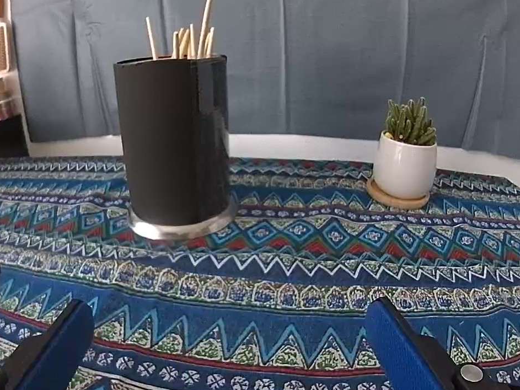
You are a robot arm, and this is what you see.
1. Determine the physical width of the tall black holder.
98 millimetres
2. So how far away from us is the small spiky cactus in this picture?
333 millimetres
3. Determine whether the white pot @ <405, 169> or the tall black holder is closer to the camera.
the tall black holder
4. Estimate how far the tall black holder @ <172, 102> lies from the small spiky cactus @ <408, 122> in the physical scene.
257 millimetres
